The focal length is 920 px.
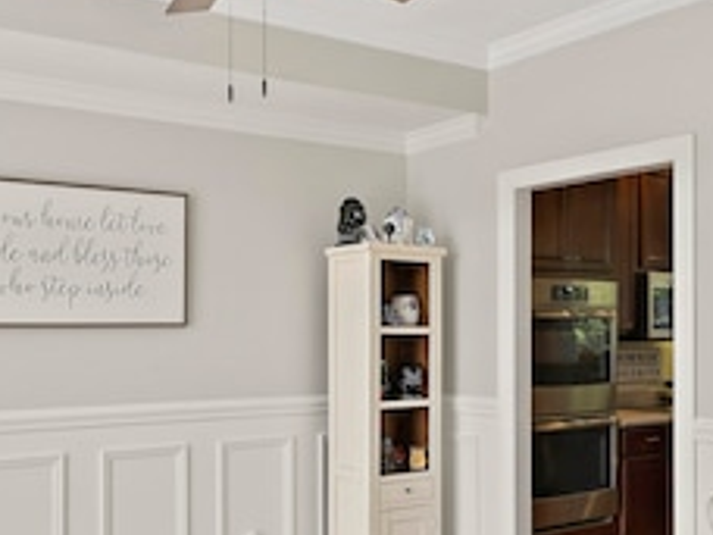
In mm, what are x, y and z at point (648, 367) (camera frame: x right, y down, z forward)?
(1604, 571, 5261)

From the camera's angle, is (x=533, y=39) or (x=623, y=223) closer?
(x=533, y=39)

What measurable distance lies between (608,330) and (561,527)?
3.46 ft

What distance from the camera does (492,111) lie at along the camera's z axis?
169 inches

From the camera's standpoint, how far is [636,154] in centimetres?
366

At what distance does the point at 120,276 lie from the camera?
12.5ft

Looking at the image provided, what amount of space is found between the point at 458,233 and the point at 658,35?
1273 mm

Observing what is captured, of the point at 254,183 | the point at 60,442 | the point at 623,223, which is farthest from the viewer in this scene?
the point at 623,223

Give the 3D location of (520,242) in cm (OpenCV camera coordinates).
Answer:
(71, -10, 418)

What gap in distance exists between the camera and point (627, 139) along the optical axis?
3720 millimetres

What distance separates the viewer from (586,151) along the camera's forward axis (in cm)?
387

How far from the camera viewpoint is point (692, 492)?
135 inches

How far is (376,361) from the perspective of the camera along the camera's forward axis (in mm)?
4157

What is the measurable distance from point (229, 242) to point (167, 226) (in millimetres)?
336

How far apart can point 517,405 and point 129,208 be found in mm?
1907

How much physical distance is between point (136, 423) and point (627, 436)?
2.63 metres

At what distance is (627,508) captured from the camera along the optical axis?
4917 mm

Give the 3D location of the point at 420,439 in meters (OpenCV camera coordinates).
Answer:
(0.29, 0.83, 4.42)

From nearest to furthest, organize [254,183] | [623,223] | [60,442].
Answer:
[60,442] → [254,183] → [623,223]

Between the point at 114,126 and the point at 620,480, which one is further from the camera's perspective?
the point at 620,480

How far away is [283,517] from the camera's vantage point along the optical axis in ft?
13.9

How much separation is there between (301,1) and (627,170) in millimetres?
1422

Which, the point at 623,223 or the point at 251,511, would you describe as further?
the point at 623,223
